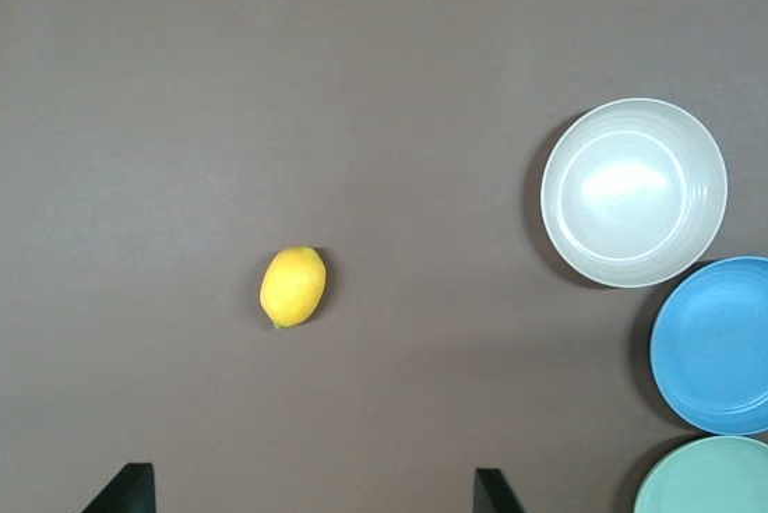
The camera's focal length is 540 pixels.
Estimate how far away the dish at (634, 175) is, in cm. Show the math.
True span ≈ 19.7 cm
Edges: (566, 260), (701, 125)
Span in the image = √((701 - 566)² + (260 - 125)²) = 191 px
Depth = focal length · true span / span in the image = 540 · 19.7 / 191 = 55.7 cm
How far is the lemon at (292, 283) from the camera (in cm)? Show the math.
True span ≈ 8.8 cm
Edges: (273, 323), (311, 247)
Span in the image = √((311 - 273)² + (323 - 247)²) = 85 px
Depth = focal length · true span / span in the image = 540 · 8.8 / 85 = 55.9 cm
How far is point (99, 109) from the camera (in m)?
0.58
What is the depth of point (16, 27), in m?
0.57
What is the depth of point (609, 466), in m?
0.62
